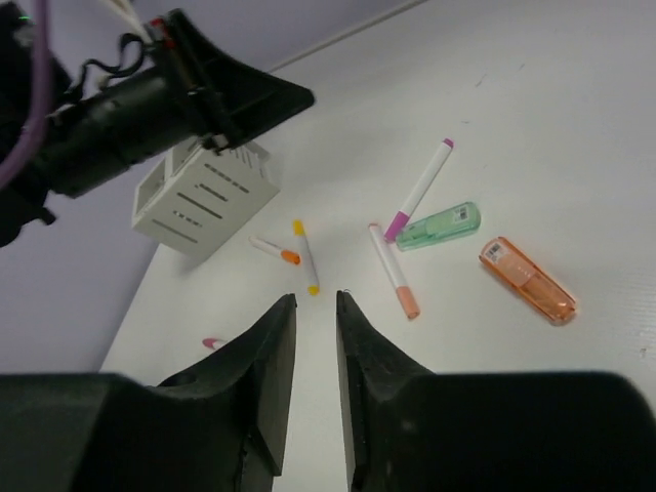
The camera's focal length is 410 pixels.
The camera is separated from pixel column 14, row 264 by sixty-nine centimetres.
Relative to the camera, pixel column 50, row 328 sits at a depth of seventy-three centimetres.
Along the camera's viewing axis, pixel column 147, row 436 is four centimetres out.
